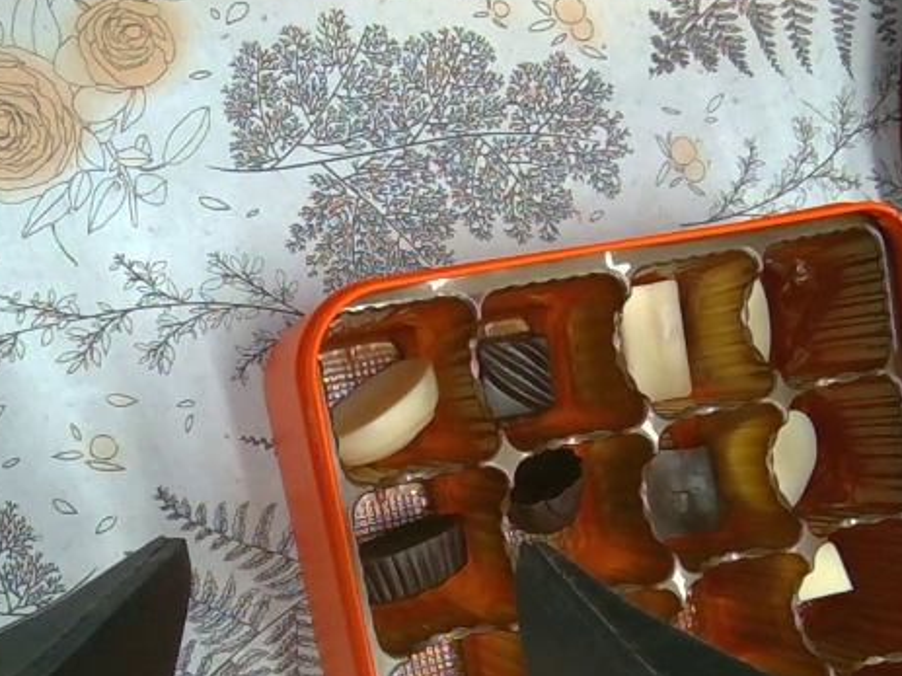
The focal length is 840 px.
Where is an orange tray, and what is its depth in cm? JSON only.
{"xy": [885, 647], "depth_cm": 25.1}
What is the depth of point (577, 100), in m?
0.270
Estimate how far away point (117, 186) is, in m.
0.234
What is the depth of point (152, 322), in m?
0.236
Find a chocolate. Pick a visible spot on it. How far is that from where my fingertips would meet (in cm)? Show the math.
Where the fingertips would meet: pixel (352, 553), depth ≈ 14.9 cm
Chocolate: pixel (413, 556), depth ≈ 23.0 cm
Ahead = object depth − fingertip depth = 23.0 − 14.9 = 8.1 cm
Right of the fingertips ≈ 1.6 cm
Down from the fingertips ≈ 1.1 cm
Straight-line distance = √(ahead² + right² + down²) = √(8.1² + 1.6² + 1.1²) = 8.3 cm
